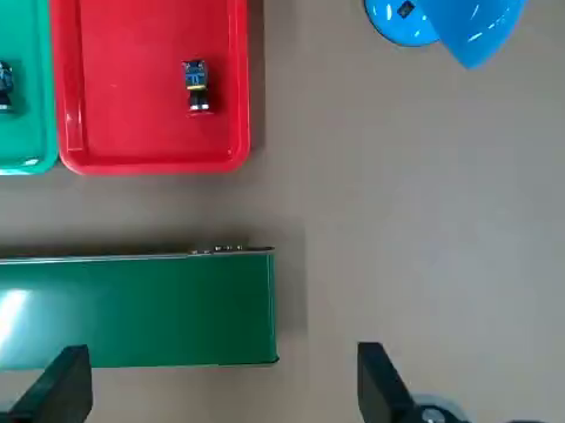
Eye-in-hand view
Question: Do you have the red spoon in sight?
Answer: No.

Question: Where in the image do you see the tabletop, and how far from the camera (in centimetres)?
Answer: (x=463, y=233), 68 cm

